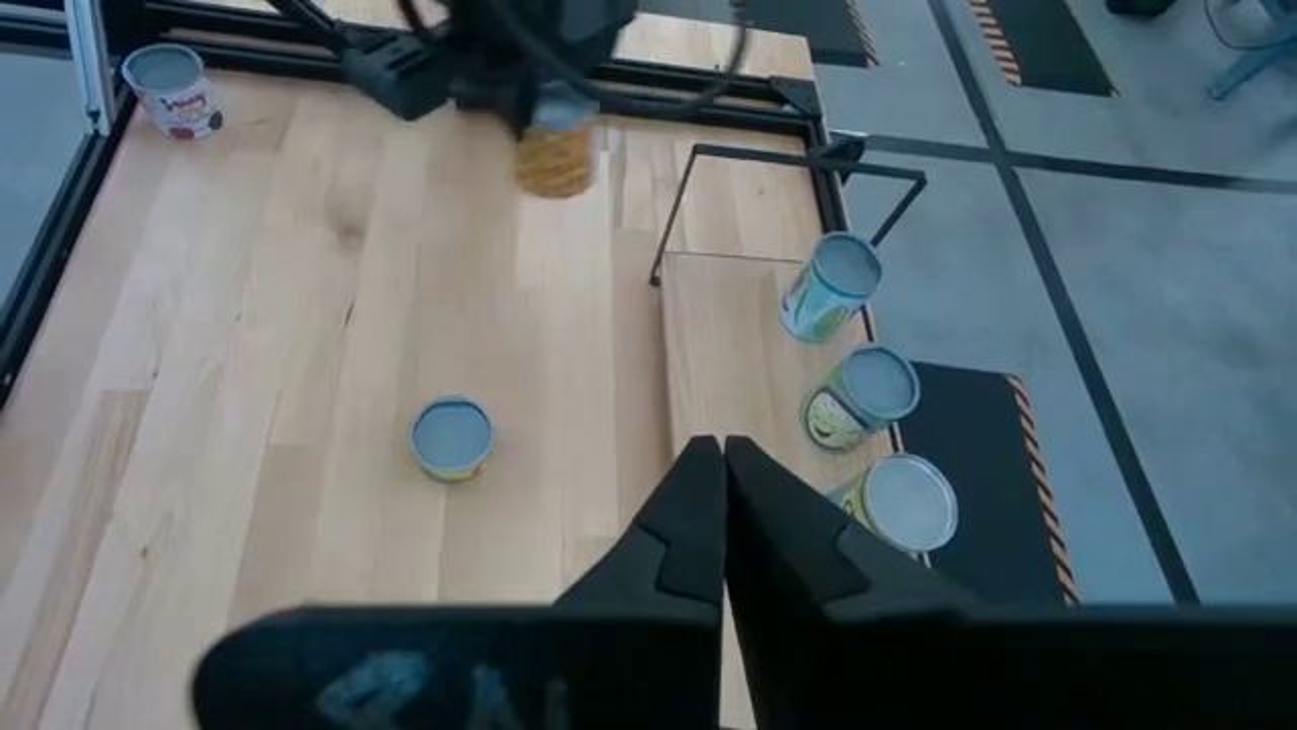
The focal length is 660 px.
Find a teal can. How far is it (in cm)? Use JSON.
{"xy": [840, 276], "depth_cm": 55.4}
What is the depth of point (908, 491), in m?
0.45
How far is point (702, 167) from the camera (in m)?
0.75
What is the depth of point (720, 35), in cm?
86.1
